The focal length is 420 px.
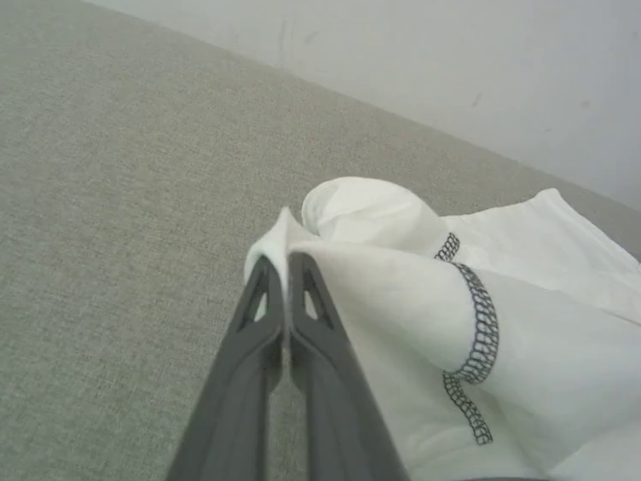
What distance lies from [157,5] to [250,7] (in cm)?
12.5

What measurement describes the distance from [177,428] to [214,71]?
291 mm

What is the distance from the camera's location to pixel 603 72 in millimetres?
508

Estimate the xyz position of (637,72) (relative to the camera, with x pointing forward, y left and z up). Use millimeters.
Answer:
(503, -383, 203)

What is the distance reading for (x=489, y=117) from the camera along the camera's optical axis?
0.565 metres

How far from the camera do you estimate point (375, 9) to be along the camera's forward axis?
49.6cm

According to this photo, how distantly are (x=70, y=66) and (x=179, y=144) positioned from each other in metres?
0.115

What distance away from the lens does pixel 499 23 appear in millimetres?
488

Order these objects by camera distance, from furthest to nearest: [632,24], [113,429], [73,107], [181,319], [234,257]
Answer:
[632,24] → [73,107] → [234,257] → [181,319] → [113,429]

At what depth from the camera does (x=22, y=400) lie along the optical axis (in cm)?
14.2

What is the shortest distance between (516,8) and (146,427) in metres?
0.549

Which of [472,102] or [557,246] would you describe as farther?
[472,102]

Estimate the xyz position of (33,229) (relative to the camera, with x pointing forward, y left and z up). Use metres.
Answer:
(0.183, 0.131, 0.005)

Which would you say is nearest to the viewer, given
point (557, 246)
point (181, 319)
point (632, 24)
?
point (181, 319)

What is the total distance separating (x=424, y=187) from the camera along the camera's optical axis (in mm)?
311

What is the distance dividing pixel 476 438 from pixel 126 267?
16.6cm

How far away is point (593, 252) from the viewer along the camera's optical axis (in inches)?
12.27

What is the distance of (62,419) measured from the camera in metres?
0.142

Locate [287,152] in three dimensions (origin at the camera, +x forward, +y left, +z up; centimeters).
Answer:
(28.7, 2.3, 6.1)

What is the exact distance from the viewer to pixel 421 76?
1.777ft

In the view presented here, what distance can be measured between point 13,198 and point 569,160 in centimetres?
64.5

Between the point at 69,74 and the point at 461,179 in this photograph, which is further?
the point at 461,179

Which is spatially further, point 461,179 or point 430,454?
point 461,179
